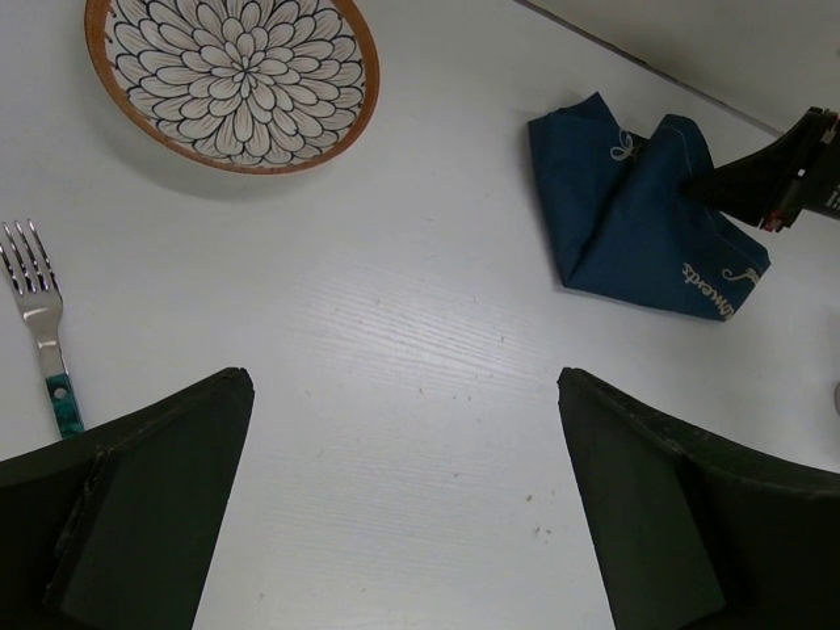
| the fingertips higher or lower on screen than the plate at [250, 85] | Lower. |
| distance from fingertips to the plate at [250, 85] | 35 cm. |
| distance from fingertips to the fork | 30 cm. |
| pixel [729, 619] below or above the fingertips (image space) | Below. |
